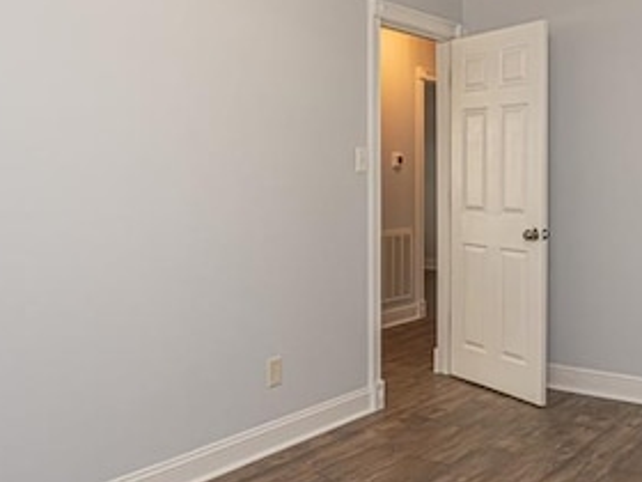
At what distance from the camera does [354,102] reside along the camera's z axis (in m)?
4.01

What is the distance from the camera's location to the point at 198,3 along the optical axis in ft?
10.5

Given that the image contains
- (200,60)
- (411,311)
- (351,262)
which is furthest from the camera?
(411,311)

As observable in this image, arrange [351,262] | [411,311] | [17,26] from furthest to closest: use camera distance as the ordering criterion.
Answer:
1. [411,311]
2. [351,262]
3. [17,26]

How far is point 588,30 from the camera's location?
436cm

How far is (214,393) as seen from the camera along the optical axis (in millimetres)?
3409

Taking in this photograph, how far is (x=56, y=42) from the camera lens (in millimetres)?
2751

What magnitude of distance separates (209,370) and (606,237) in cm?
237

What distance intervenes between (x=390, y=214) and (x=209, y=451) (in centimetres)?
352

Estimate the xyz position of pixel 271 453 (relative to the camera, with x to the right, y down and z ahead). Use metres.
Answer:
(-0.21, 0.94, 3.65)

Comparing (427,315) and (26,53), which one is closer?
(26,53)

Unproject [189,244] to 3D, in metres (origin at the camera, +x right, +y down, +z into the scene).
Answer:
(-0.52, 0.01, 3.26)

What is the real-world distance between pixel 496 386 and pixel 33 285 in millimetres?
2727

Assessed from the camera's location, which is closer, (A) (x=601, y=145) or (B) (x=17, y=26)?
(B) (x=17, y=26)

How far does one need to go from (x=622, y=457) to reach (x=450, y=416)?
91 centimetres

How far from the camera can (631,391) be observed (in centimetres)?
433

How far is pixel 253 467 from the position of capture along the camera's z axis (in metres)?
3.52

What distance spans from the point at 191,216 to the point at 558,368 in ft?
8.24

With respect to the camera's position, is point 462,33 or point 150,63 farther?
point 462,33

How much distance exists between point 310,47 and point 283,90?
0.98 feet

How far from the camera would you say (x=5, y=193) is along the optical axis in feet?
8.76

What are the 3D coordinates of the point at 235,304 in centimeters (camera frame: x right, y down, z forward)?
(-36, 26, 347)

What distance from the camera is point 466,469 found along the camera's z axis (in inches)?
135
